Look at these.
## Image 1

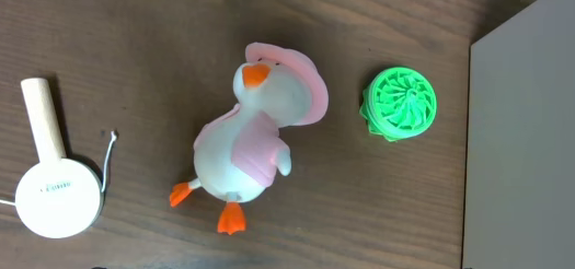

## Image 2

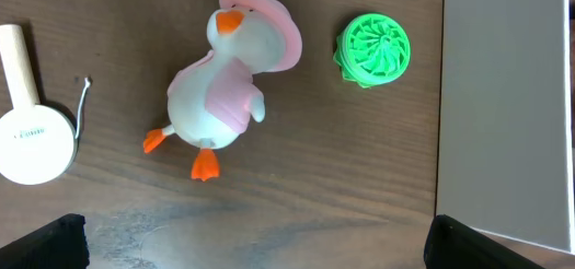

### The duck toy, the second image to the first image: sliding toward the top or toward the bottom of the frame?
toward the bottom

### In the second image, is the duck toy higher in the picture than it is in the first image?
yes

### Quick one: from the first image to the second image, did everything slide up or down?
up

